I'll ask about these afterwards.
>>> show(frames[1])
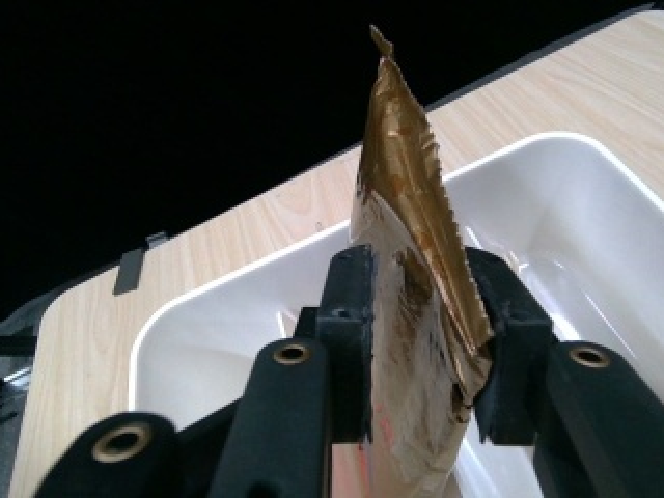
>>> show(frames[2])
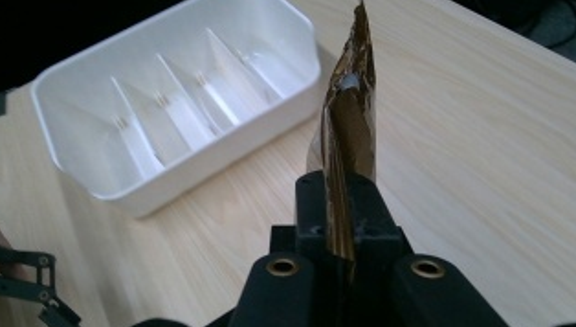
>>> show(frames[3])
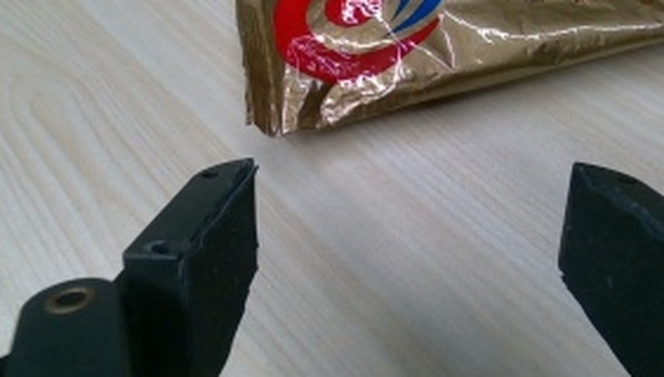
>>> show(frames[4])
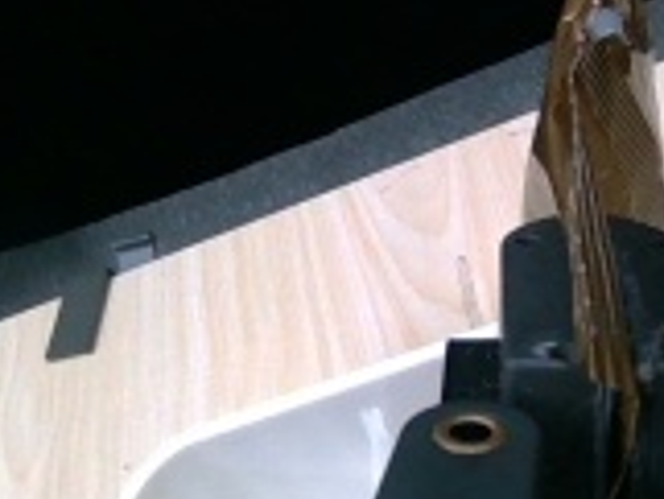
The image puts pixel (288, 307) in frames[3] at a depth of 14 cm.
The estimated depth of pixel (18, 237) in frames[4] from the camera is 127 cm.
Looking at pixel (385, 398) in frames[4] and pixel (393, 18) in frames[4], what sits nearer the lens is pixel (385, 398) in frames[4].
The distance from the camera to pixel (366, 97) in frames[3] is 15 cm.
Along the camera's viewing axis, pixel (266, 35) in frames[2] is 44 cm out.
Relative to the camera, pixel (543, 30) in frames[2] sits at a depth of 137 cm.
